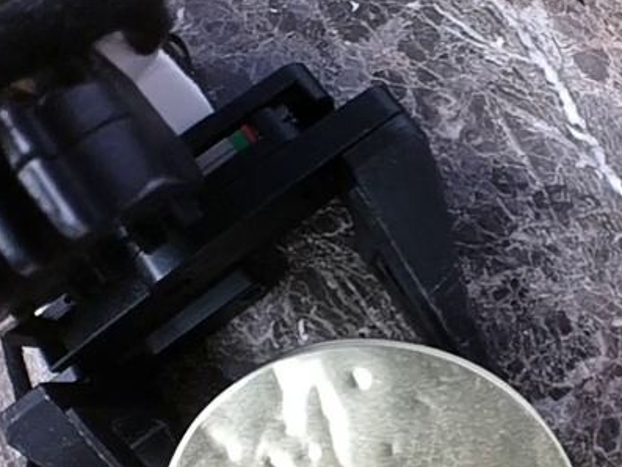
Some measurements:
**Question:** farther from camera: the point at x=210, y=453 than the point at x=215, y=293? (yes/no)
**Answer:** No.

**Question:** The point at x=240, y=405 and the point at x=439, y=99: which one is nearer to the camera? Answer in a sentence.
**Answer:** Weighing the point at x=240, y=405 against the point at x=439, y=99 for camera distance, the nearer is the point at x=240, y=405.

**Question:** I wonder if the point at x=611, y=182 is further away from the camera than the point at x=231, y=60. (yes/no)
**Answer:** No.

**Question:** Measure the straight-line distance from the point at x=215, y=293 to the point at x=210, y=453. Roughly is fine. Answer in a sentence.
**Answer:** The distance from the point at x=215, y=293 to the point at x=210, y=453 is 7 centimetres.

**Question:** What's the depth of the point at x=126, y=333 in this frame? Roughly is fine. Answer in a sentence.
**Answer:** The range from the camera to the point at x=126, y=333 is 14 centimetres.

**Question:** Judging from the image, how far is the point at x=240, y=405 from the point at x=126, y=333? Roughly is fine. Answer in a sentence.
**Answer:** Going straight from the point at x=240, y=405 to the point at x=126, y=333 covers 6 centimetres.

